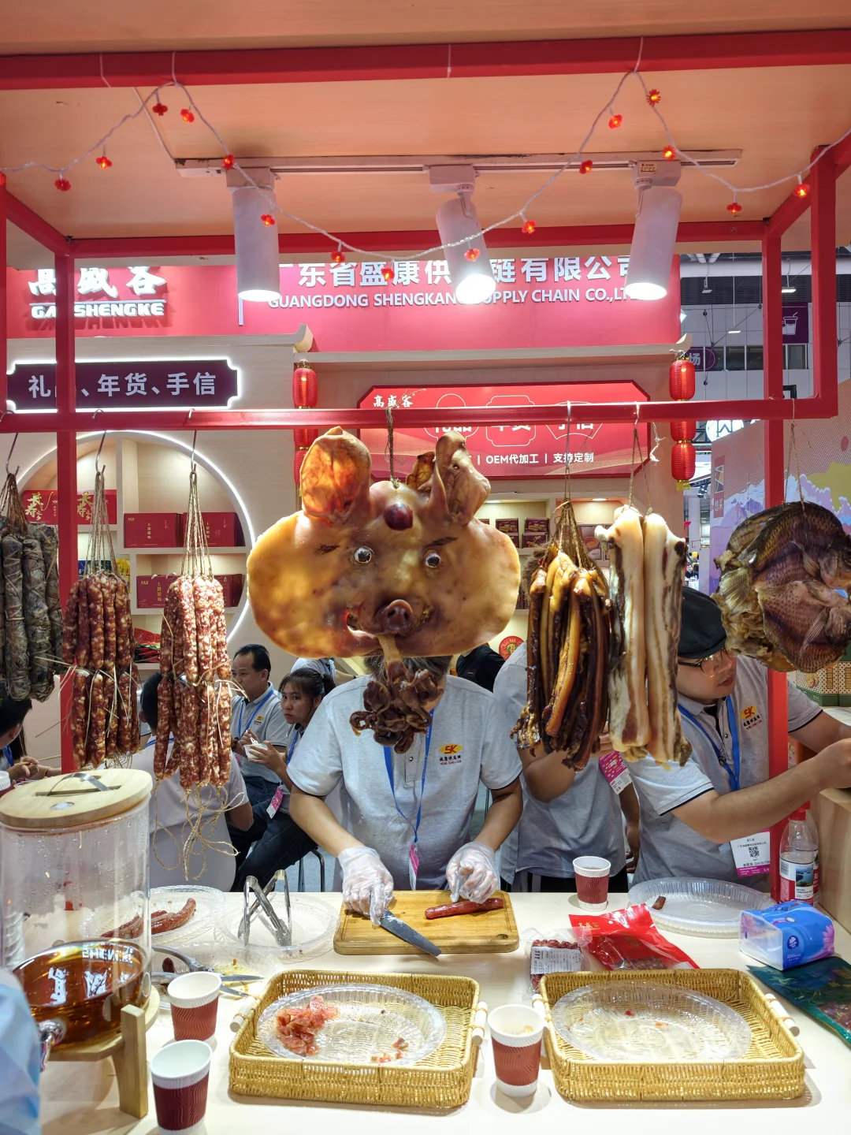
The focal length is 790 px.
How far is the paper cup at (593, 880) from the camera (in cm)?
168.5
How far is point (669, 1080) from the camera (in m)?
1.17
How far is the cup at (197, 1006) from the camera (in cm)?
122.2
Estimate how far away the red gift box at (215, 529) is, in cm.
488.0
